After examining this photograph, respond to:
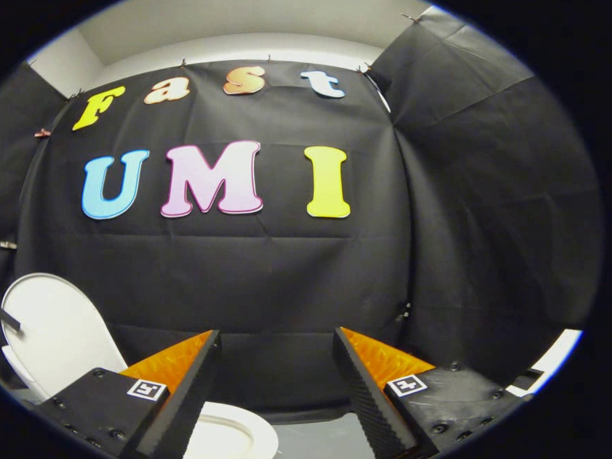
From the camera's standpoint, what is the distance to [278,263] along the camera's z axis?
0.728m

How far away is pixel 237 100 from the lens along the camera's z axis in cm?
82.5

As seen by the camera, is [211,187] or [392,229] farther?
[392,229]

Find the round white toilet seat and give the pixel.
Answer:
(233,442)

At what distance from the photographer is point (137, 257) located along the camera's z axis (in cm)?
63.3

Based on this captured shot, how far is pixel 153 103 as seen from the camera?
0.764 meters

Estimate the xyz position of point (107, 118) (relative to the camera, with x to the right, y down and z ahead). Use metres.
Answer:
(-0.992, -0.703, 0.697)

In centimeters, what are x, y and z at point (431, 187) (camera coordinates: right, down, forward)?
(50.7, -19.7, 80.8)

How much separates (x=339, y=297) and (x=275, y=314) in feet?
0.750

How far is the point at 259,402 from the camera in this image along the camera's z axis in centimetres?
61.7

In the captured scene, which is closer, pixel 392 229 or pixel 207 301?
pixel 207 301

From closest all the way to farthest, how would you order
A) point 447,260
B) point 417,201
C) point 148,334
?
point 148,334 → point 447,260 → point 417,201

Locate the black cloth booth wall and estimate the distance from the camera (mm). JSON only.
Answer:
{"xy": [258, 289], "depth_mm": 699}

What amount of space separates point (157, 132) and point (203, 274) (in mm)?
721

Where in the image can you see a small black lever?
(1,312)

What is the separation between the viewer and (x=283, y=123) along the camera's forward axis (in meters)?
0.831

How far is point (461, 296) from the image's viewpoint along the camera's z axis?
657mm

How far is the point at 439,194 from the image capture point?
2.539ft

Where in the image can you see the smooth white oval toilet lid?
(58, 333)

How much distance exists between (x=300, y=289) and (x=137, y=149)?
0.917 meters

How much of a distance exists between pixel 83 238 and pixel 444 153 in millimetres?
1483
